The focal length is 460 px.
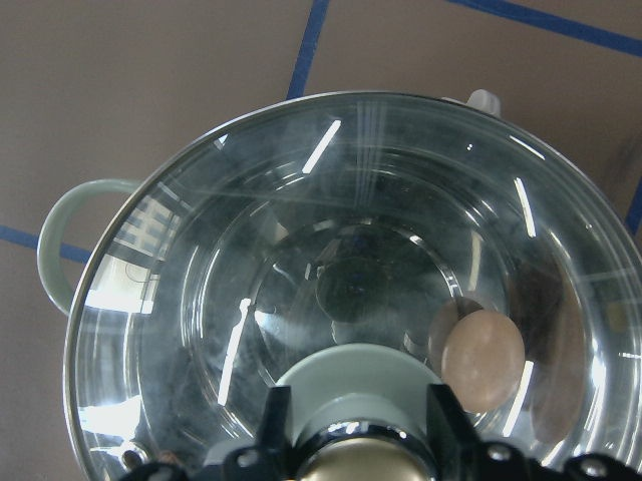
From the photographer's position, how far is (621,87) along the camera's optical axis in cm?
30.2

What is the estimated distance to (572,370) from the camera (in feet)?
0.688

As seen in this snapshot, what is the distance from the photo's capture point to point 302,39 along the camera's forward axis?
1.012ft

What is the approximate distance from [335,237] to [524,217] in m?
0.092

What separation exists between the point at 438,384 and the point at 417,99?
4.39 inches

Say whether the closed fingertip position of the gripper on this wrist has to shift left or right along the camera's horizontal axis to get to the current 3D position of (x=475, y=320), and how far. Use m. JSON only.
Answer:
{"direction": "right", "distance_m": 0.066}

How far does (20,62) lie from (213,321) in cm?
24.4

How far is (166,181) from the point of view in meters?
0.186

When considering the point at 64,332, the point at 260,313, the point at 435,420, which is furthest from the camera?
the point at 64,332

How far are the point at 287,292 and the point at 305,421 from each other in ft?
0.330

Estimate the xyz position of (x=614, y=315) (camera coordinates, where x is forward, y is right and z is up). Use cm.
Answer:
(19.2, 12.0, -3.2)

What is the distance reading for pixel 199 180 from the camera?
0.624 feet

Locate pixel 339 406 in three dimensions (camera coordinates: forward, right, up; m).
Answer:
(0.144, 0.004, -0.052)

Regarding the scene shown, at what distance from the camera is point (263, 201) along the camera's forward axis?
0.713ft

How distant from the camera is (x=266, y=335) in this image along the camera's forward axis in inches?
9.43

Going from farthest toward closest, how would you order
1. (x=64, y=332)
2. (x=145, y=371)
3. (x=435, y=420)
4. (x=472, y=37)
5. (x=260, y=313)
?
1. (x=64, y=332)
2. (x=472, y=37)
3. (x=260, y=313)
4. (x=145, y=371)
5. (x=435, y=420)

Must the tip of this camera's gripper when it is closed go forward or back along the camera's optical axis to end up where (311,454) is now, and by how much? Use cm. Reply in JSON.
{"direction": "back", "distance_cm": 3.1}

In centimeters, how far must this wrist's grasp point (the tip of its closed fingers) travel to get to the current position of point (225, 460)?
6.1

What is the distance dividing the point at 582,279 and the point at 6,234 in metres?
0.368

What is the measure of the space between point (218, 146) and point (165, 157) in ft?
0.504

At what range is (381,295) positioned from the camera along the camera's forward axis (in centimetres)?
25.8

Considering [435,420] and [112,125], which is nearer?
[435,420]

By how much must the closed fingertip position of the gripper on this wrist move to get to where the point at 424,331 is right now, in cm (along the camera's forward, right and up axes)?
(10.0, 4.4, 0.7)

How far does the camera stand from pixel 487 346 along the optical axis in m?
0.237

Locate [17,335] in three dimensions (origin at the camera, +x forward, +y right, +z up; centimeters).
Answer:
(34.2, -23.0, -7.3)

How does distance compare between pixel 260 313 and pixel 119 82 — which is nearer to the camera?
pixel 260 313

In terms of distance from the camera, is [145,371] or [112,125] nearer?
[145,371]
